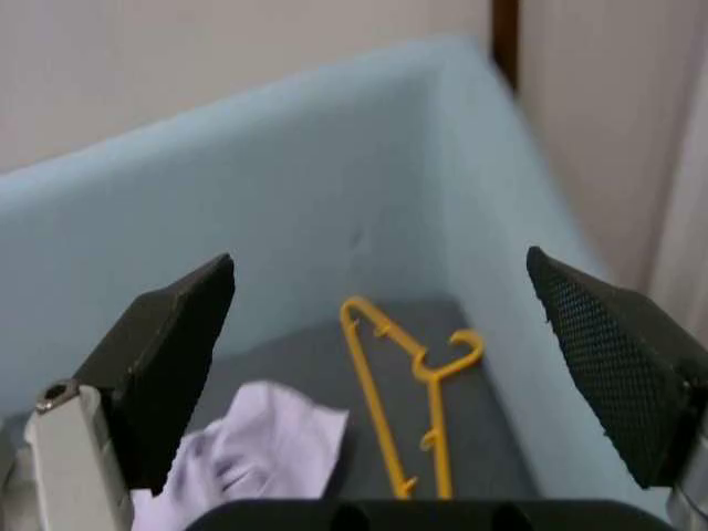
Is the point at (x=79, y=68) less than 30 cm away from where the picture was taken? no
How much distance separates the camera from the point at (x=65, y=126)? 67.2 cm
distance from camera to the point at (x=180, y=264)? 71.2 cm
So how far away from us is the point at (x=167, y=93) in this picture? 66.0 cm
How far does the camera sit from the point at (x=200, y=69)? 64.8 cm
Find the distance between the point at (x=160, y=95) and the camera. 66.0 cm
Estimate the real-world distance between the point at (x=79, y=68) and the point at (x=65, y=126). 9.3 cm
I want to know how far the point at (x=180, y=264) is from the point at (x=160, y=95). 24.2 cm
